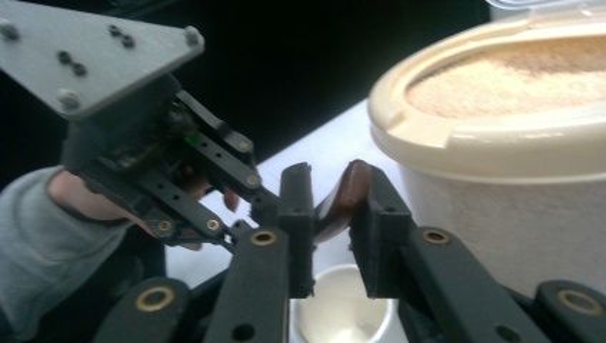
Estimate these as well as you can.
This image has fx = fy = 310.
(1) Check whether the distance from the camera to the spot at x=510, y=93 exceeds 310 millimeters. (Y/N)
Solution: N
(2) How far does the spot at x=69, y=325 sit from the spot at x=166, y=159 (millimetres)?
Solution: Roughly 349 millimeters in a straight line.
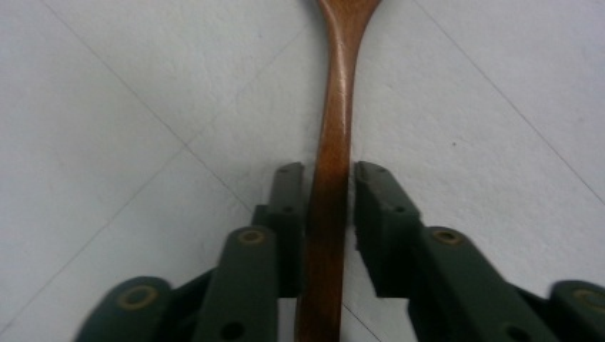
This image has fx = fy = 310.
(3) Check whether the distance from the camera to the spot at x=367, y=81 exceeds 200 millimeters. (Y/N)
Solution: N
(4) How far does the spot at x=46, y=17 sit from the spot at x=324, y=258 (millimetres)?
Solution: Roughly 124 millimeters in a straight line.
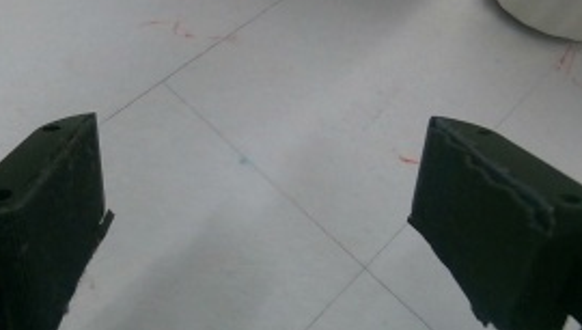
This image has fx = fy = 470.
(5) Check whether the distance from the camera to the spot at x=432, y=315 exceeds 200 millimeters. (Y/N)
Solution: N
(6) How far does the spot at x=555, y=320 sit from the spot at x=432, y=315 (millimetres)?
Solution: Roughly 55 millimeters in a straight line.
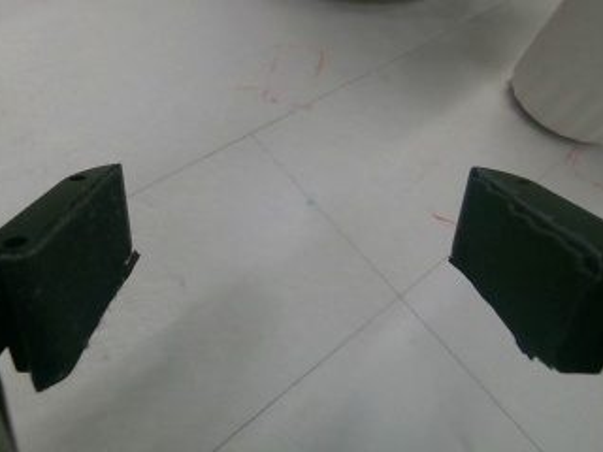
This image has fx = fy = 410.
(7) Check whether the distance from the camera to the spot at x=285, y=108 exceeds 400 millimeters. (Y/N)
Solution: N
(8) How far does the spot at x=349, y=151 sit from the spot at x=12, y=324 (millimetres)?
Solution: Roughly 146 millimeters in a straight line.
